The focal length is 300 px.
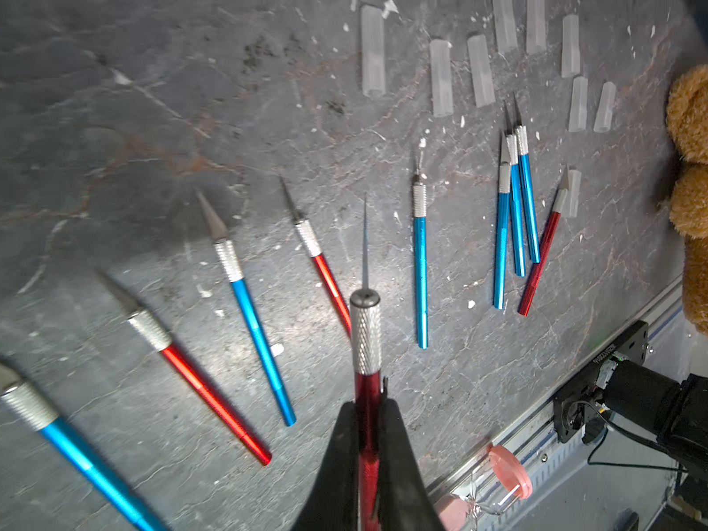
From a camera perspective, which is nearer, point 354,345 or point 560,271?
point 354,345

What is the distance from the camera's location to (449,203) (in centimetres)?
20.9

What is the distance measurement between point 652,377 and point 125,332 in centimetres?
48.8

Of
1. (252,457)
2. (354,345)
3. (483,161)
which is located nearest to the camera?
(354,345)

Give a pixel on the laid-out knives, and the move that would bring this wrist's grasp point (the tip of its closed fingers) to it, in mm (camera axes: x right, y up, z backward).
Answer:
(421, 276), offset (42, 40, -109)

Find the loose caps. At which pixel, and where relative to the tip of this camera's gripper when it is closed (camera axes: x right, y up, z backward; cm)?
(442, 75), offset (4.9, 15.6, -8.0)

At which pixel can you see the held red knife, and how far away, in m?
[366, 342], 0.075 m

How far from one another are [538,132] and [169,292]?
0.28m

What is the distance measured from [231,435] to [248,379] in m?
0.03

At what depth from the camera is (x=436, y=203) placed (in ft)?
0.67

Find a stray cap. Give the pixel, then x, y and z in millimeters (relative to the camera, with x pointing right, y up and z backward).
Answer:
(572, 195), at (199, 60, -258)

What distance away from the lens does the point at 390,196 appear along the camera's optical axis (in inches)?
7.41

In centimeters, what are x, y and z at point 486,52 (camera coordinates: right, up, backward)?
(8.7, 13.0, -18.5)

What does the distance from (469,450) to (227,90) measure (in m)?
0.33

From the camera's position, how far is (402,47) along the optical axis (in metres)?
0.17

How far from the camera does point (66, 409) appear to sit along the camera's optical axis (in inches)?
5.65

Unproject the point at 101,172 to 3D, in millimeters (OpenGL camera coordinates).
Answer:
(-105, 37, -129)

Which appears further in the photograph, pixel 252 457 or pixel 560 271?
pixel 560 271

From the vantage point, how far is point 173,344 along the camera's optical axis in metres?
0.15

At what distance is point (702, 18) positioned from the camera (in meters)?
0.31

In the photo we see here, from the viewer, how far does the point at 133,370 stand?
0.15 meters
